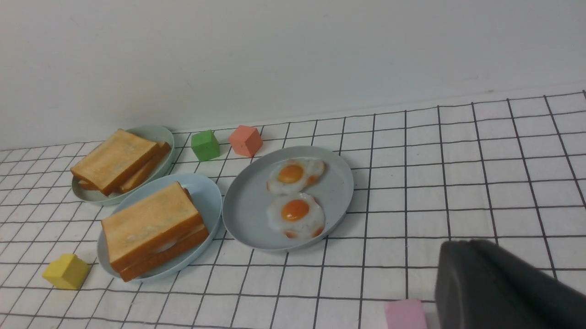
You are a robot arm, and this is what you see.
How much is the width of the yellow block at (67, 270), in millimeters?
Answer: Somewhere near 48 mm.
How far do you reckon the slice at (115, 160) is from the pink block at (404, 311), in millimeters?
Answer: 531 mm
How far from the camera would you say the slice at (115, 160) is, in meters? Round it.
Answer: I'd estimate 0.70 m.
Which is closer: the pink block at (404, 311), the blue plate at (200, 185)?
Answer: The closer one is the pink block.
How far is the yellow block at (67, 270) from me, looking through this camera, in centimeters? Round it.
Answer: Looks like 56 cm.
